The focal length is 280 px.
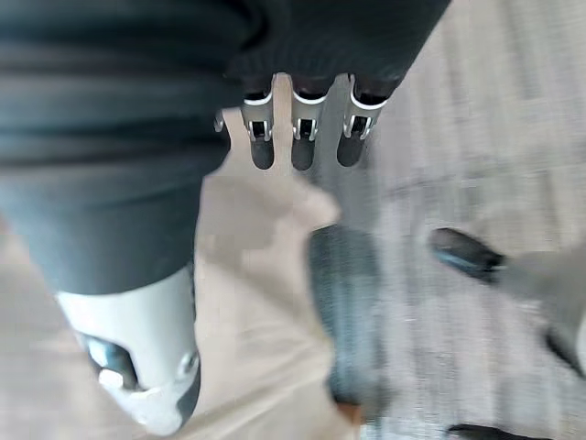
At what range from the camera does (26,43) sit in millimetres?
38

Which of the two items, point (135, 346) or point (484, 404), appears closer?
point (135, 346)

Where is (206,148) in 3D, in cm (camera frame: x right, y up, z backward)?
(-1.7, 1.8, -6.0)

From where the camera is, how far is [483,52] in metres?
0.579

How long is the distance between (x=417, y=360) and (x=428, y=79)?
0.601 metres

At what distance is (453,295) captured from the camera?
542mm

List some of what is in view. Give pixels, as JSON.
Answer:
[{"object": "beige bed skirt", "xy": [246, 257]}]

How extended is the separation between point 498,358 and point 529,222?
0.257 m

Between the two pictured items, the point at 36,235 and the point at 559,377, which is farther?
the point at 559,377

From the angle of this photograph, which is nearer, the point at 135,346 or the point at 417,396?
the point at 135,346

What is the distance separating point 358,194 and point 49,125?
627mm

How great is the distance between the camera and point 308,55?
0.065 m

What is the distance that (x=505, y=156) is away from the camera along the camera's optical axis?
1.755 ft

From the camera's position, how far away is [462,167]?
1.839 feet

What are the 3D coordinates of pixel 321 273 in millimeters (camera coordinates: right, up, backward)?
(84, -99, -641)

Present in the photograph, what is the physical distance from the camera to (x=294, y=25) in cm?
5.5

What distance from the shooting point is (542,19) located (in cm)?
54.1

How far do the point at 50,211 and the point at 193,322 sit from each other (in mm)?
45
